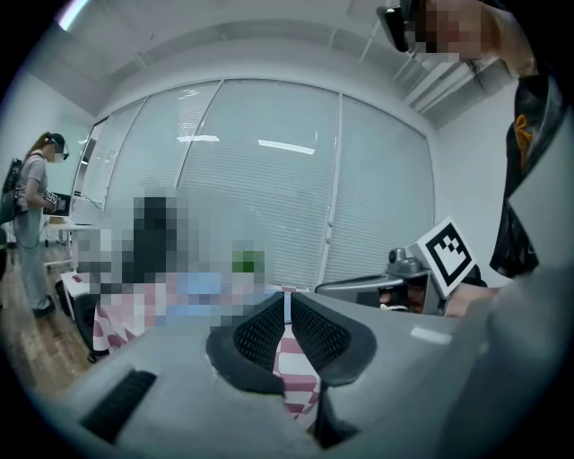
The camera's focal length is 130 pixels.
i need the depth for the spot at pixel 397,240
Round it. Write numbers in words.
Eighty-eight centimetres.
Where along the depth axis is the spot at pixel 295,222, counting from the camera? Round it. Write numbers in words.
Eighty-five centimetres.
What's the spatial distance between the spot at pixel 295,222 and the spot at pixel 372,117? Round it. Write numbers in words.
One hundred twenty-two centimetres.
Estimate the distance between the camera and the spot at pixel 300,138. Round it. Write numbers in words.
Eighty-six centimetres.
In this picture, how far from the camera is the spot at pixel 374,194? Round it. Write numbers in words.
Eighty-eight centimetres.
